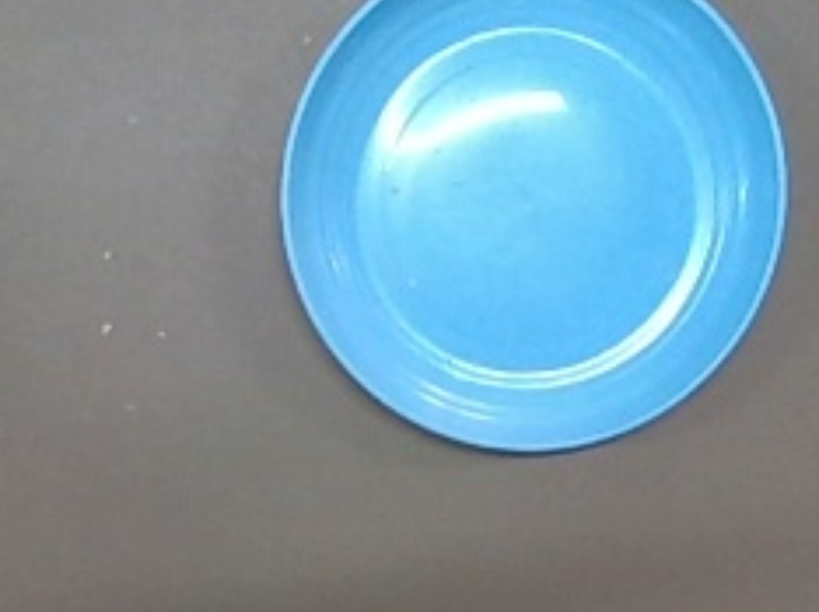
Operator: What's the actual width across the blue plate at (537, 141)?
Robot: 199 millimeters
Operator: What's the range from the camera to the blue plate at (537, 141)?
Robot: 545 millimeters
